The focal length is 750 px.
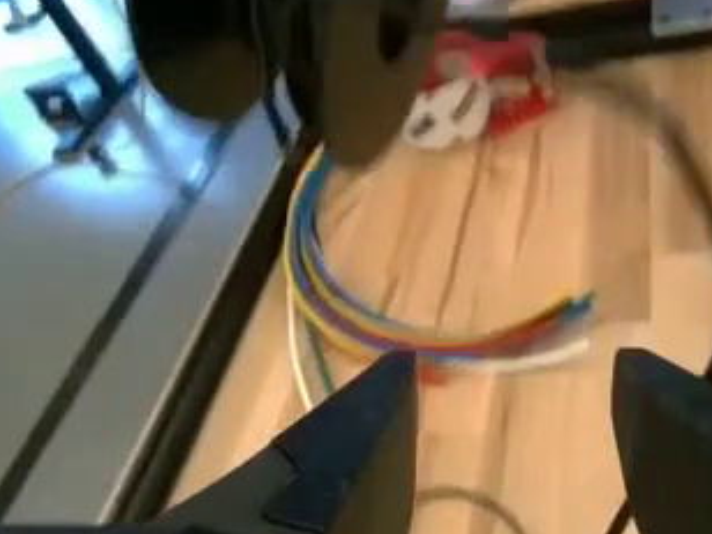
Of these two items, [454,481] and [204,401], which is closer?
[454,481]

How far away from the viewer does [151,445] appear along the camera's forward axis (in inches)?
18.38

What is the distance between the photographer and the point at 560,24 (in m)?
0.637

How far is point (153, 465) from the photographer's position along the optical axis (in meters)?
0.457

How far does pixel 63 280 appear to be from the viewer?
2225 mm

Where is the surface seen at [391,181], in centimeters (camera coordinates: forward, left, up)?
(59.1, -3.0, 6.7)

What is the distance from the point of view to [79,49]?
2896 mm

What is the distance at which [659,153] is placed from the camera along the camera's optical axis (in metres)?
0.502

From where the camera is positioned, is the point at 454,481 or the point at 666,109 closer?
the point at 454,481

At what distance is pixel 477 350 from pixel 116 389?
5.017ft

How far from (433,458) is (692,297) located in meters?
0.174

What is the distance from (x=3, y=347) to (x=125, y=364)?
1.455 ft

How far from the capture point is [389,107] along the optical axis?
145 millimetres

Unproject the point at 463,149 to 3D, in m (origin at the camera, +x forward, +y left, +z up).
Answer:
(0.586, -0.086, 0.093)

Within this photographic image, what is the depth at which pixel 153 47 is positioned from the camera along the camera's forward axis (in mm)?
133

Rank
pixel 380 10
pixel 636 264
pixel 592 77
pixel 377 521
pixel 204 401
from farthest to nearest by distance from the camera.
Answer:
pixel 592 77, pixel 204 401, pixel 636 264, pixel 380 10, pixel 377 521

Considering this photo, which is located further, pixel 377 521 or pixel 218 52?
pixel 218 52

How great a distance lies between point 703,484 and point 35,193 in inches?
111.95

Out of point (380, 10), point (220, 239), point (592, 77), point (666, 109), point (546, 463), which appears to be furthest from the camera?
point (220, 239)

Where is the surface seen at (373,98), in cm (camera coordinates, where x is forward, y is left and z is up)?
(13.9, -0.4, 3.1)

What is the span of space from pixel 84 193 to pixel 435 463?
2373 millimetres

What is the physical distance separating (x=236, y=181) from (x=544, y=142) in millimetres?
1813

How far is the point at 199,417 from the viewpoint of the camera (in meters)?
0.486
